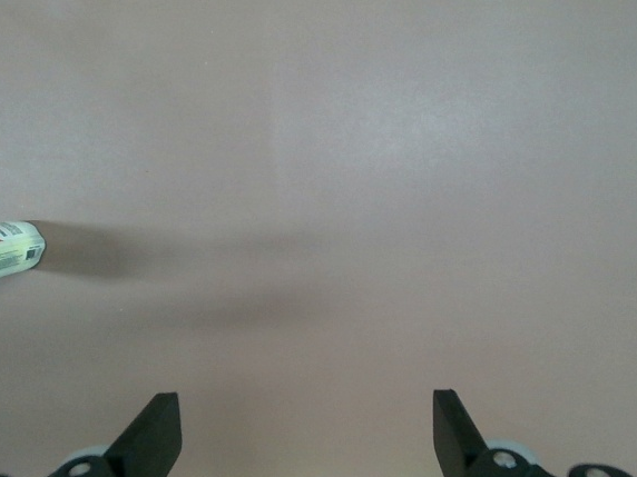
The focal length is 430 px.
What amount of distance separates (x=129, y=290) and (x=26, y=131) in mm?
261

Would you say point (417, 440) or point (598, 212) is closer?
point (598, 212)

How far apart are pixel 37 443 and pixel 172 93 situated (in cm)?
57.8

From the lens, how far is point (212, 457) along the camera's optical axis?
0.677 meters

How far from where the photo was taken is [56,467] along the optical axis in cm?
68.8

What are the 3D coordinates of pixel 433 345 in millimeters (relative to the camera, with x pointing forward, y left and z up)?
(634, -172, -159)

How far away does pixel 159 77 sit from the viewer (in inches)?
23.37

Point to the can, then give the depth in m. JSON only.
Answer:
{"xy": [9, 250], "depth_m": 0.541}

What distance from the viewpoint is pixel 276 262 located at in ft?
2.051

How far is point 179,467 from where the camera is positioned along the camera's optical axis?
682mm

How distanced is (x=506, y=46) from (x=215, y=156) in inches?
16.62

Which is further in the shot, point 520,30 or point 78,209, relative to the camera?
point 78,209

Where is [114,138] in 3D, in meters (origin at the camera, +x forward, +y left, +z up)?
(0.609, 0.284, 0.139)

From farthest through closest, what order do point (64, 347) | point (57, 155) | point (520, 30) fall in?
point (64, 347) > point (57, 155) > point (520, 30)

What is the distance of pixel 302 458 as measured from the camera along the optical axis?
0.671 metres

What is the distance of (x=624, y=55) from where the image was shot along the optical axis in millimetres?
560

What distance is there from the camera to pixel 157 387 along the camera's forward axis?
0.662 m

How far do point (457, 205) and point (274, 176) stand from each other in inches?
10.24
